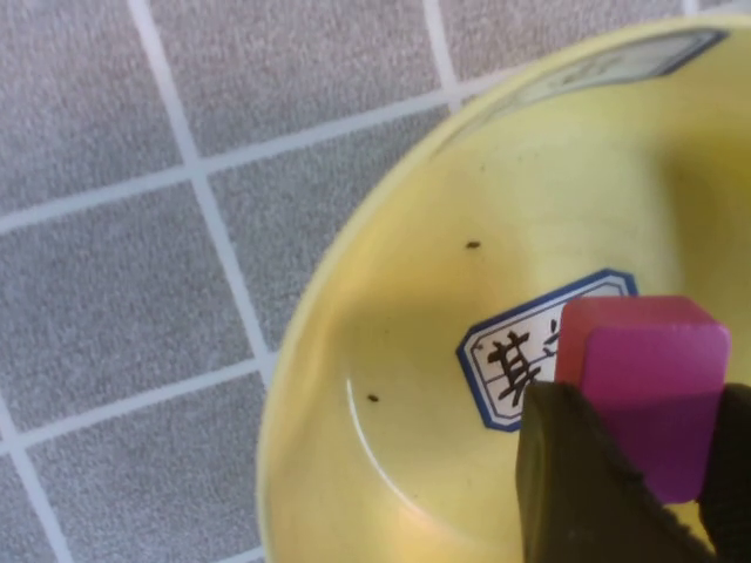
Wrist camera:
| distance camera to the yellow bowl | 13cm |
